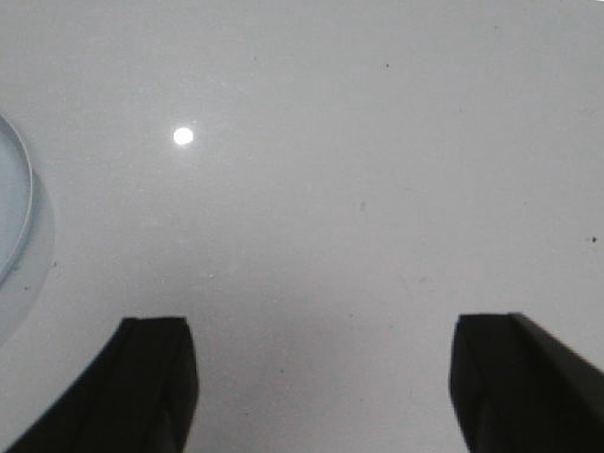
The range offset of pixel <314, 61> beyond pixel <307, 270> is 63 millimetres.
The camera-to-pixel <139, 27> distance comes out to 444 millimetres.
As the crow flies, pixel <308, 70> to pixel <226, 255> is 155 millimetres.
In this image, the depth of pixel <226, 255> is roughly 376 millimetres.
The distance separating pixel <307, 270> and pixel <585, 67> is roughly 266 millimetres.
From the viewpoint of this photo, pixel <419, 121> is 416 millimetres away.
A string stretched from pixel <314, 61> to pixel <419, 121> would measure 91 millimetres.
